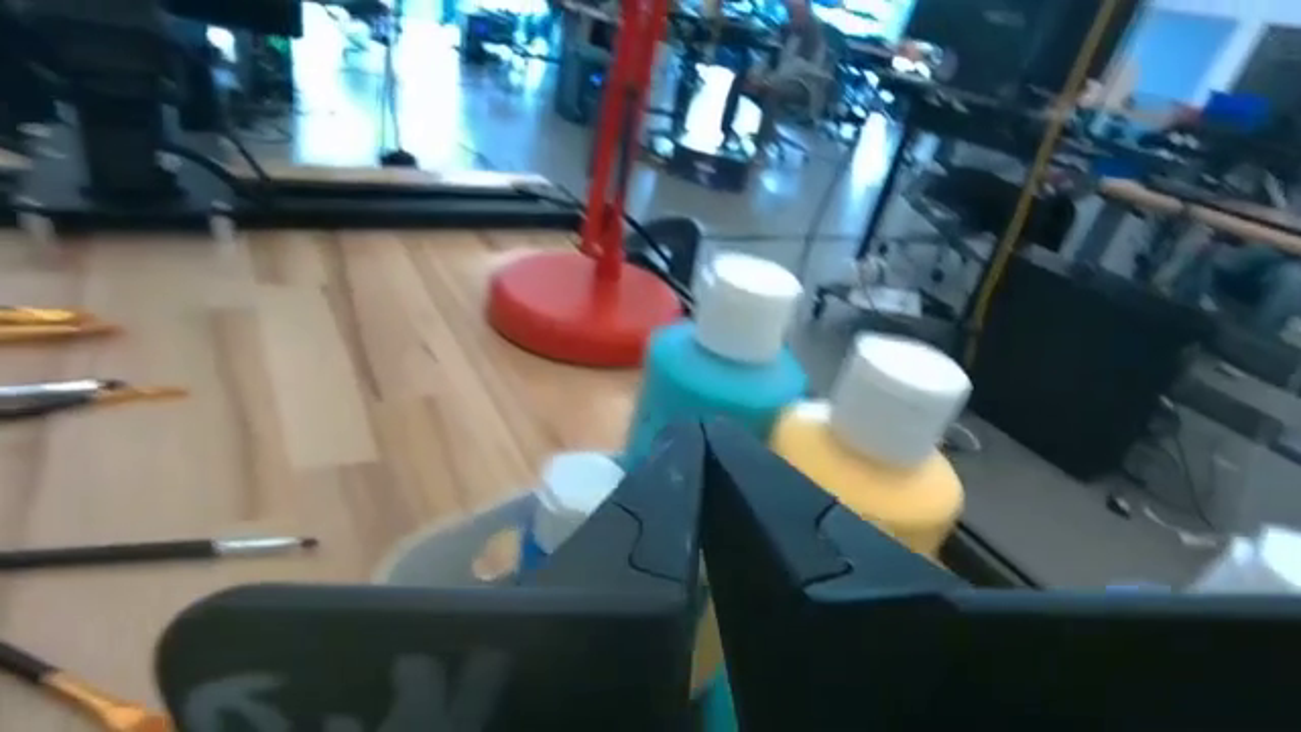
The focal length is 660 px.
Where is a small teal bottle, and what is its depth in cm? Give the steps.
Location: (720, 369)
Edges: (648, 352), (805, 386)
Span in pixels = √((805 − 648)² + (386 − 352)²) = 161 px
Physical span ≈ 4.7 cm
Depth = focal length × physical span ÷ span in pixels = 660 × 4.7 ÷ 161 = 19.3 cm
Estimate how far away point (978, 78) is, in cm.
286.3
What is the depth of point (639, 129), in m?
0.435
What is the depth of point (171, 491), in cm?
28.7
